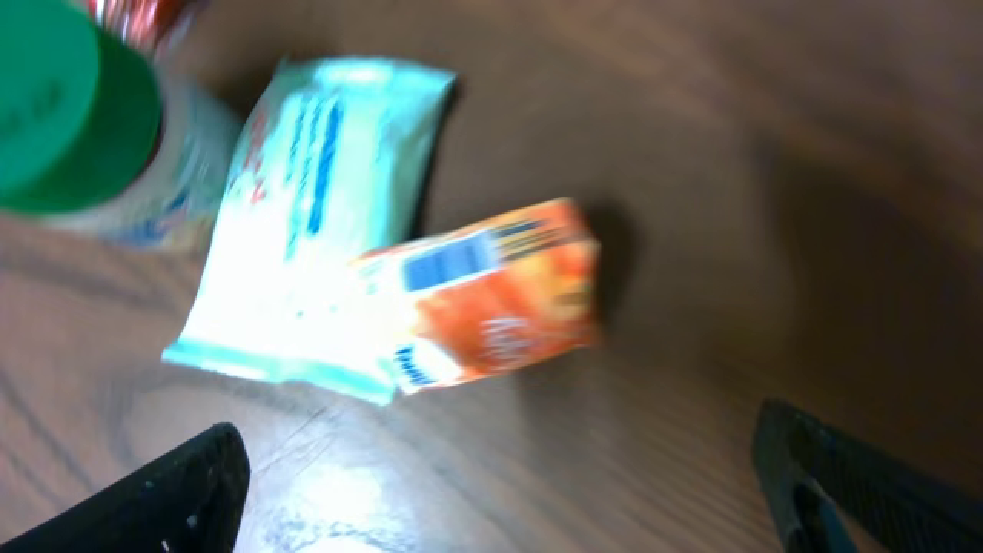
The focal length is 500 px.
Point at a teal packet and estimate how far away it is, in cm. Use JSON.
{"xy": [335, 140], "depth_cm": 17.9}
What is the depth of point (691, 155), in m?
0.194
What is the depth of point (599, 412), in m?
0.184
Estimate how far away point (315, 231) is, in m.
0.176
